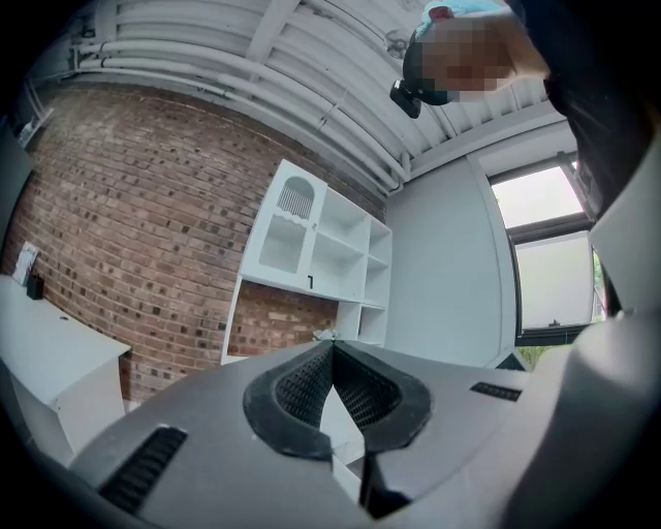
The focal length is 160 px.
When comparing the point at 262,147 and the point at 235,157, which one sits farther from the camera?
the point at 262,147

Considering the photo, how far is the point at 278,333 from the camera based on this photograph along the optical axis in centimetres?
90.8

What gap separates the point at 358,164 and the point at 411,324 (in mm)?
1582

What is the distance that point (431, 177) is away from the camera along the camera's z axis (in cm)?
141.2

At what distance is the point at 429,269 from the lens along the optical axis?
1.226 m

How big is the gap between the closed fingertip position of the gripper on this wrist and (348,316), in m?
0.940

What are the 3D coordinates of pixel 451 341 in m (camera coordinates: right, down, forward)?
(0.886, 0.583, 0.908)

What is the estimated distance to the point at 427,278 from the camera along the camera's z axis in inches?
48.00

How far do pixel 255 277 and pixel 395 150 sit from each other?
6.279ft

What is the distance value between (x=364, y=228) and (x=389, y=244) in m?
0.290

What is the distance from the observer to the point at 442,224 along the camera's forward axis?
122.0 centimetres

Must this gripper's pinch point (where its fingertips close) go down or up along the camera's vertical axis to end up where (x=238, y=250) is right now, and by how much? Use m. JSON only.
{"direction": "up", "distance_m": 0.125}

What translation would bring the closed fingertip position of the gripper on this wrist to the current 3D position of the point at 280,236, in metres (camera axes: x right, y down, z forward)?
(-0.246, -0.177, 0.592)

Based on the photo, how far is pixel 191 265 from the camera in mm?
681

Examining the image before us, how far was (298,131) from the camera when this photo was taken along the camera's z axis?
1082mm

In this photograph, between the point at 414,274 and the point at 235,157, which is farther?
the point at 414,274

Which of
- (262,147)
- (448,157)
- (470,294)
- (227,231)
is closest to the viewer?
(227,231)

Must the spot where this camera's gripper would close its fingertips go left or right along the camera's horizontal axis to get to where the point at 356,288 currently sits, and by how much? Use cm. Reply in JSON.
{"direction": "right", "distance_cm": 15.7}

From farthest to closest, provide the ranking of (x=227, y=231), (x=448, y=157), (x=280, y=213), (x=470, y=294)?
(x=448, y=157), (x=470, y=294), (x=227, y=231), (x=280, y=213)

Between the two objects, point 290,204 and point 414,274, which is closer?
point 290,204

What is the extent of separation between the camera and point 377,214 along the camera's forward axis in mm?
1732

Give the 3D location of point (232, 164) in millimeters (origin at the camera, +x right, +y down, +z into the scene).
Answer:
(-678, -674, 865)

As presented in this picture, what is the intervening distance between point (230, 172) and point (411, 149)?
179.3 cm

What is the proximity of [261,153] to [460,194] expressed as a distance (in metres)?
1.734

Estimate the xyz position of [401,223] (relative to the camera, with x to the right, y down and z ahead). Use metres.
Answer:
(0.762, -0.426, 1.596)

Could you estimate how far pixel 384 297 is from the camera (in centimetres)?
113.3

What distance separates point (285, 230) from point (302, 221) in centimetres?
9.8
